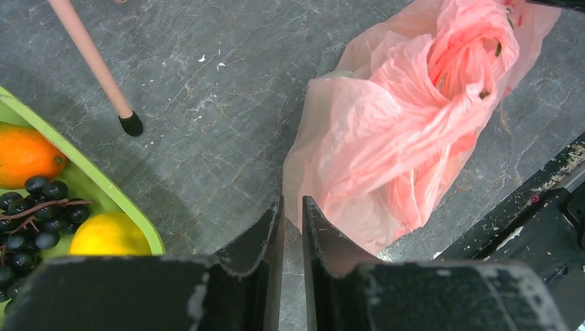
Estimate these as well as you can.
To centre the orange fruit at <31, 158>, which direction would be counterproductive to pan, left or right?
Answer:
right
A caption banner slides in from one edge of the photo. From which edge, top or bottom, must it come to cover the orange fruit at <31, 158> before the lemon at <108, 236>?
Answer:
top
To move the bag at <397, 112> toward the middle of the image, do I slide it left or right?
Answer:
left
